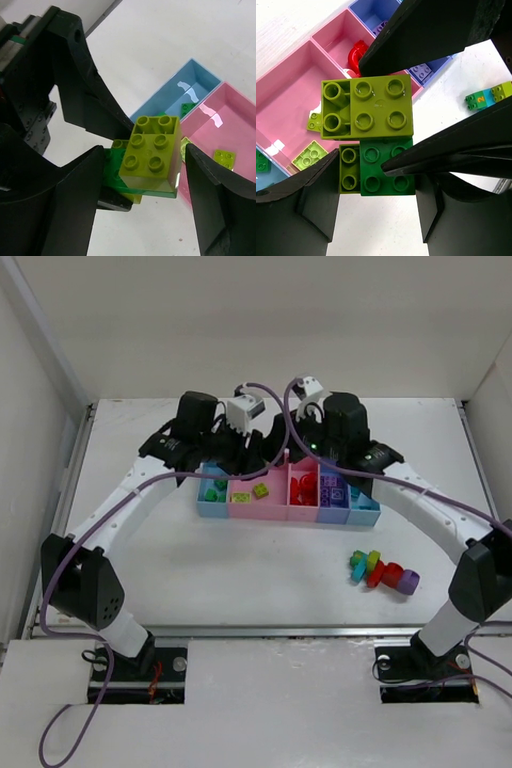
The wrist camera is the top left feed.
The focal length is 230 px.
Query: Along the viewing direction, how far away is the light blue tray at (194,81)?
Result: 43 cm.
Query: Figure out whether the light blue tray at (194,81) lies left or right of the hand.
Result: Right.
